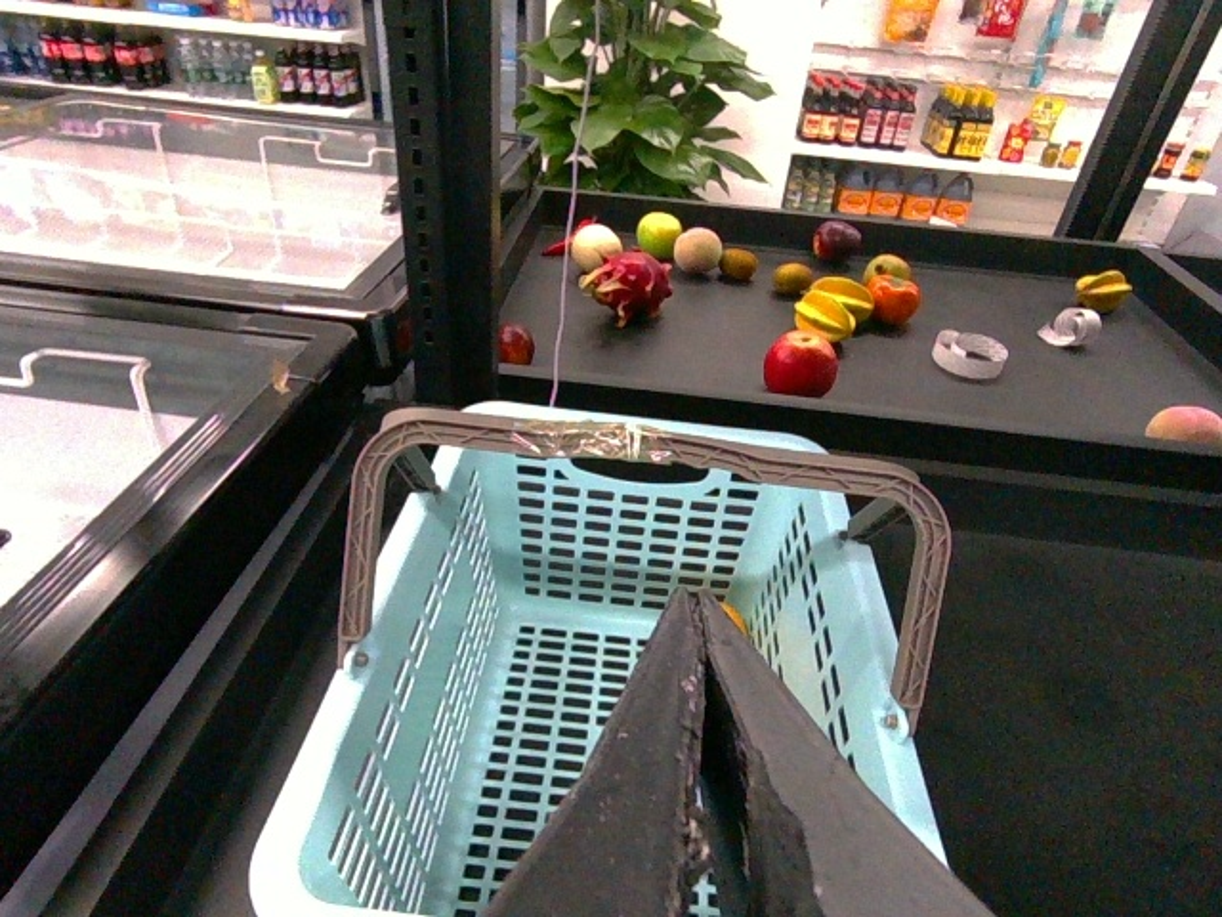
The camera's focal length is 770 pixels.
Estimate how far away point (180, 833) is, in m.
0.467
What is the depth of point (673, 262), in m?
1.402
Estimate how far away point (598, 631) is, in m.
0.673
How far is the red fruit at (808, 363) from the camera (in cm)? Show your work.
Real size ≈ 9.5 cm
Endpoints: (764, 363), (837, 363)
Apparent size = 837 - 764 = 73 px
Depth = focal length × real size / apparent size = 770 × 9.5 / 73 = 100.2 cm
